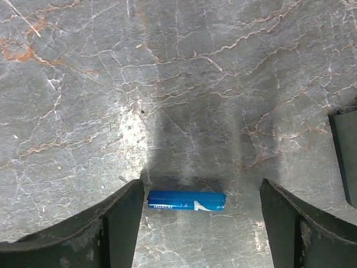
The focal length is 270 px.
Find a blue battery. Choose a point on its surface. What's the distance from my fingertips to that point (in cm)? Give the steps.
Where the fingertips would meet: at (201, 187), depth ≈ 14.9 cm
Blue battery: at (186, 201), depth ≈ 14.7 cm
Forward = object depth - fingertip depth = 14.7 - 14.9 = -0.2 cm
Right of the fingertips ≈ -0.8 cm
Down from the fingertips ≈ 0.8 cm
Distance = √(forward² + right² + down²) = √((-0.2)² + (-0.8)² + 0.8²) = 1.1 cm
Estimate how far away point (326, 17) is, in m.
0.134
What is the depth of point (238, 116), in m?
0.146
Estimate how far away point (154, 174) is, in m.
0.154
